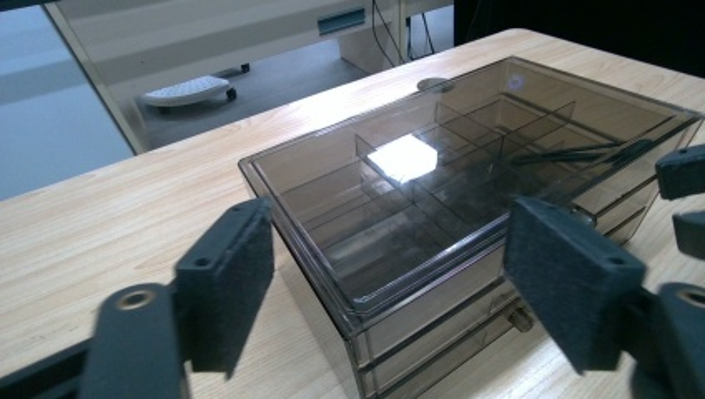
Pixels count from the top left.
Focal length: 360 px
camera-nearest of the spot at pixel [378, 50] and the spot at pixel [140, 354]: The spot at pixel [140, 354].
camera-nearest of the spot at pixel [602, 27] and the spot at pixel [103, 271]: The spot at pixel [103, 271].
camera-nearest of the spot at pixel [589, 328] and the spot at pixel [152, 105]: The spot at pixel [589, 328].
d(the spot at pixel [589, 328], the spot at pixel [657, 122]): 20.5 cm.
distance camera to the spot at pixel [657, 122]: 21.2 cm.
